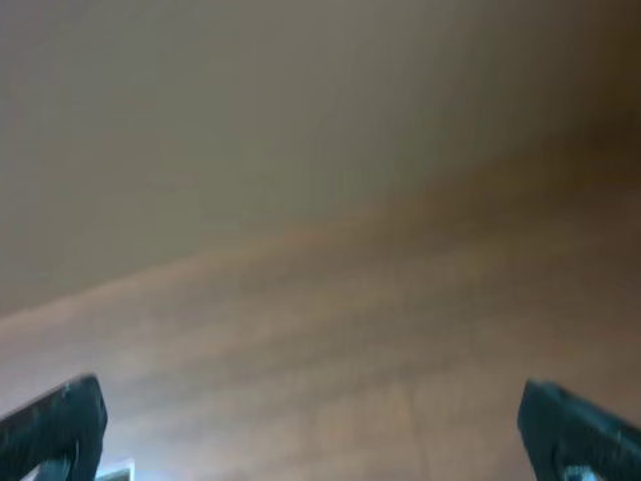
1. the depth at the surface at [84, 190] in inches? Roughly is fine.
It's 22 inches away.
2. Checking: how far is the surface at [577, 186] from my camera right now in inches? Roughly is fine.
Somewhere near 23 inches.
3. Distance from camera to the surface at [182, 154]: does it exceed 40 inches? Write 1 for yes and 0 for no.
0
4. What's the range from the camera to the surface at [355, 294] in inches? Roughly is fine.
Somewhere near 21 inches.
5. Tell me the distance from the viewpoint to the surface at [3, 209]. Give it in inches. Roughly is fine.
22 inches from the camera.
